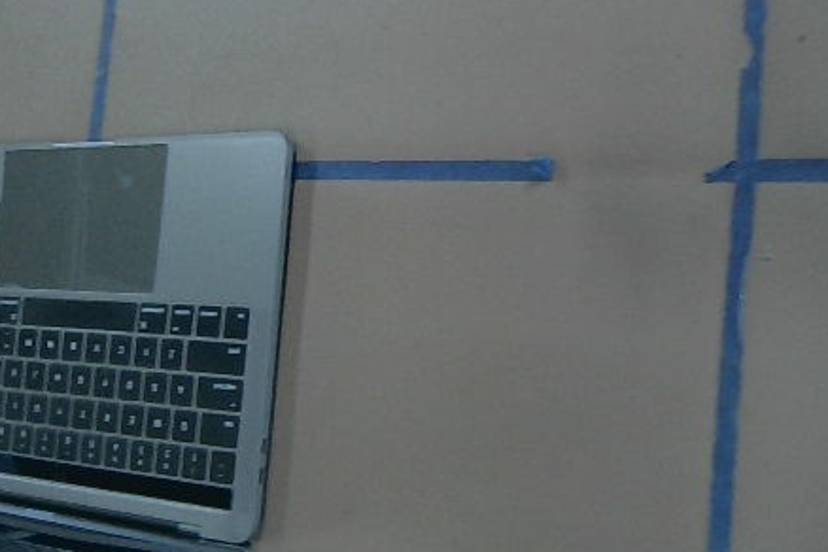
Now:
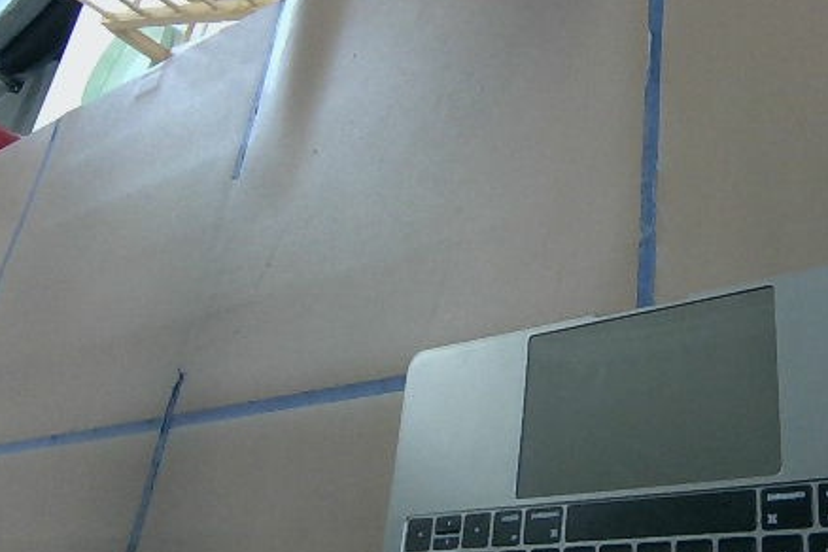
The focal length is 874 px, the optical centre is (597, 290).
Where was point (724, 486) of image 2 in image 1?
[119, 297]
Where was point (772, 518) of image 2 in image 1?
[143, 325]
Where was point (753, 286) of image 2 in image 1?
[156, 142]
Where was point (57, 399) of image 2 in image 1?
out of view
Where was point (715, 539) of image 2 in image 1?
[109, 334]
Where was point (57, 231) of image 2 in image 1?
out of view
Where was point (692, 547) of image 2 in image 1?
[96, 338]
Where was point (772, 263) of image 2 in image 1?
[178, 120]
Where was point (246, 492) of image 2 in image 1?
out of view
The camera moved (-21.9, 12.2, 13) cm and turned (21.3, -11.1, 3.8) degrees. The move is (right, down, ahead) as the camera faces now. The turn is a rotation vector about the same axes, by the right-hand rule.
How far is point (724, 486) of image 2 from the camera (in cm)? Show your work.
Same point in image 1: (119, 297)
Lens distortion: small
Corrected for the turn = (119, 297) rotated by (-21.3, 11.1, -3.8) degrees = (306, 652)
Disparity in x = 306 - 724 = -418 px
Pixels from centre = 306 - 597 = -291 px
Depth = (focal length · move right - pixels from centre · move ahead) / disparity = (874 · (-21.9) - (-291) · 13) / (-418) = (-19140.6 - (-3783)) / (-418) = -15357.6 / (-418) = 36.7 cm
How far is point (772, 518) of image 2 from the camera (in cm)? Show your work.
Same point in image 1: (143, 325)
Lens distortion: small
Corrected for the turn = (143, 325) rotated by (-21.3, 11.1, -3.8) degrees = (326, 681)
Disparity in x = 326 - 772 = -446 px
Pixels from centre = 326 - 597 = -271 px
Depth = (focal length · move right - pixels from centre · move ahead) / disparity = (874 · (-21.9) - (-271) · 13) / (-446) = (-19140.6 - (-3523)) / (-446) = -15617.6 / (-446) = 35.0 cm
